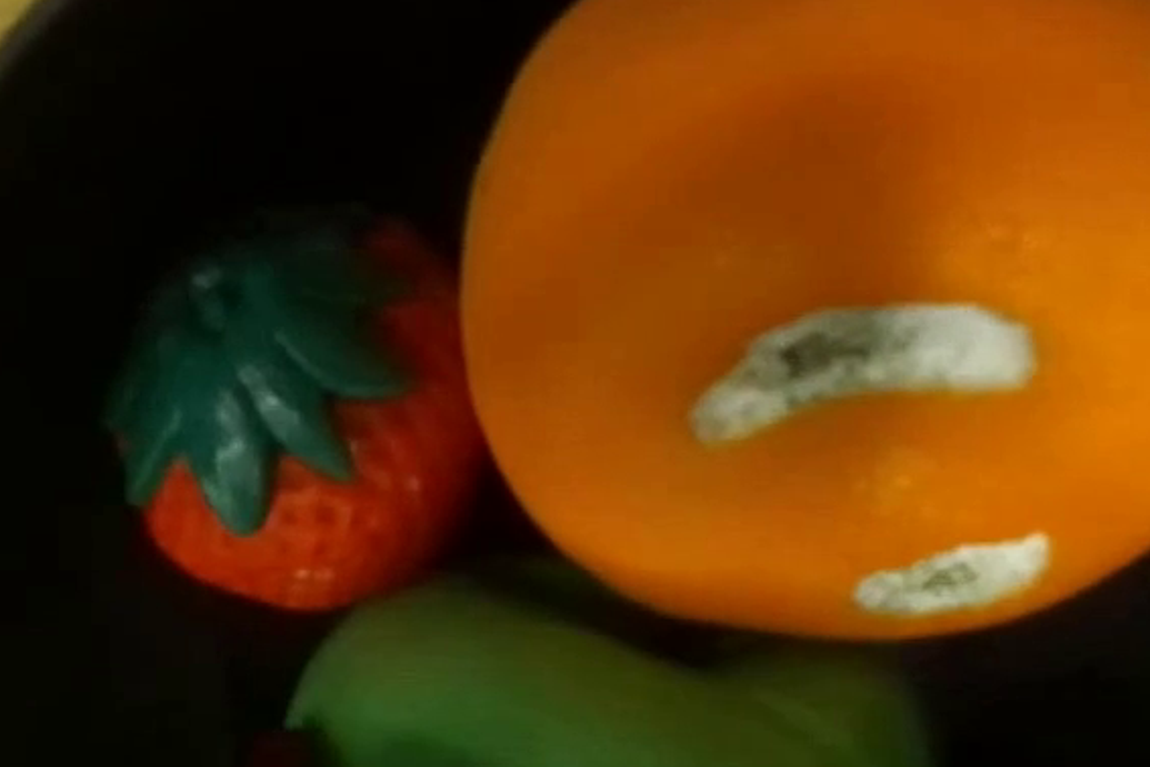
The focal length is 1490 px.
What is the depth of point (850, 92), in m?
0.119
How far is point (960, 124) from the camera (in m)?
0.116
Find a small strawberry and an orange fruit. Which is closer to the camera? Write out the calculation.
Small strawberry: at (293, 421), depth ≈ 16.6 cm
Orange fruit: at (895, 214), depth ≈ 11.9 cm
Comparison: 11.9 < 16.6
Closer: orange fruit
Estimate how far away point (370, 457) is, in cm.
16.8
